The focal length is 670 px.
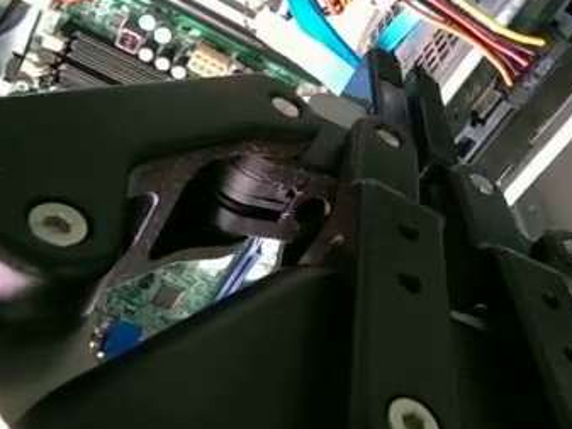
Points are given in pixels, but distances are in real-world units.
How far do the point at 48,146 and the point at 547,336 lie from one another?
0.218 feet

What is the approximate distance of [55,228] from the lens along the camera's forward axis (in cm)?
7.4

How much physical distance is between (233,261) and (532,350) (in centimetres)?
35.7

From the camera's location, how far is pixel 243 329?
78mm

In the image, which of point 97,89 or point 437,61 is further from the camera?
point 437,61

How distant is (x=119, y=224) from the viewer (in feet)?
0.253

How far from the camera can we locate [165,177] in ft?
0.312

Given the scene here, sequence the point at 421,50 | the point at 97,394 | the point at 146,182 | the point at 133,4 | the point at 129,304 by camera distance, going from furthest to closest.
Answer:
the point at 129,304 > the point at 133,4 > the point at 421,50 > the point at 146,182 > the point at 97,394

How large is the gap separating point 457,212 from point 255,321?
5.1 cm

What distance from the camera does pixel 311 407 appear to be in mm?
73

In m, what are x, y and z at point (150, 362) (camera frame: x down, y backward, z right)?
(0.015, -0.070, -0.013)

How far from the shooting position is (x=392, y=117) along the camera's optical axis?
0.461ft

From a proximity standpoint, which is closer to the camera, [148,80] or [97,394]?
[97,394]

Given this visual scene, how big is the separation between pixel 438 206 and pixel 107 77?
268 mm

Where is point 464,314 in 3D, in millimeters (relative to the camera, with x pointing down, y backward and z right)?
(14, -97, 26)

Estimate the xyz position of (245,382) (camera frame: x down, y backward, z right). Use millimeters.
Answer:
(17, -73, -4)

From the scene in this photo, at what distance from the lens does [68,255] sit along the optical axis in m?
0.071

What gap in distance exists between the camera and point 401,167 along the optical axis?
113 millimetres

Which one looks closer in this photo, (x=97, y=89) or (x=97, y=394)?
(x=97, y=394)

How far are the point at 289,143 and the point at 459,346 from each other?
0.042 meters

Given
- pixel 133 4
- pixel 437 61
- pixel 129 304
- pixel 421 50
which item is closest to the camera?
pixel 437 61

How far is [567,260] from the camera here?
0.378 ft

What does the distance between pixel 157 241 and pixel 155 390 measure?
41 millimetres
